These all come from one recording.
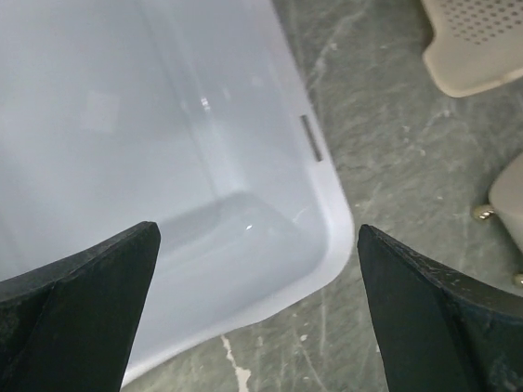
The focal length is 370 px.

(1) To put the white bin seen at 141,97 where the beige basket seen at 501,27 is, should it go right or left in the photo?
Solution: Right.
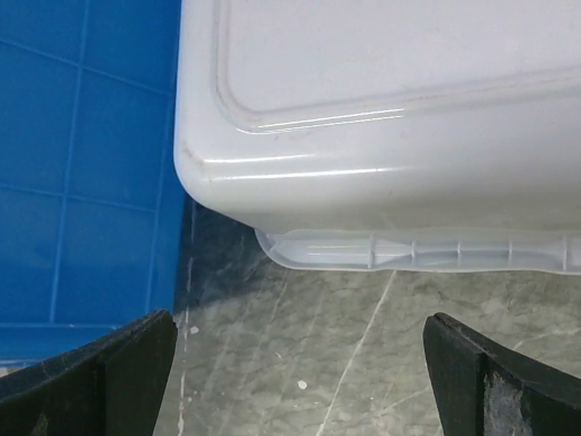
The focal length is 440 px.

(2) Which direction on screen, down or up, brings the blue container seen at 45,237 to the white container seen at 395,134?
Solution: Up.
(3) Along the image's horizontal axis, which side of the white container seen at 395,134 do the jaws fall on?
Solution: Left.
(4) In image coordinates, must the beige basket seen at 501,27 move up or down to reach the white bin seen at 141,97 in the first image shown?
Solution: Down.
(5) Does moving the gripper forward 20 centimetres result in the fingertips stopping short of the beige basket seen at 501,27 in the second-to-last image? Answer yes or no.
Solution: Yes.
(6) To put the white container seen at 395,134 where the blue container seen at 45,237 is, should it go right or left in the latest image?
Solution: Left.
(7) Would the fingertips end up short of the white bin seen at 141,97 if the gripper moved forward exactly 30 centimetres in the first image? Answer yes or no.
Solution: No.
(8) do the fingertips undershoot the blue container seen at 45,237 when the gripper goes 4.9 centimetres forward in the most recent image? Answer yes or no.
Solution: Yes.
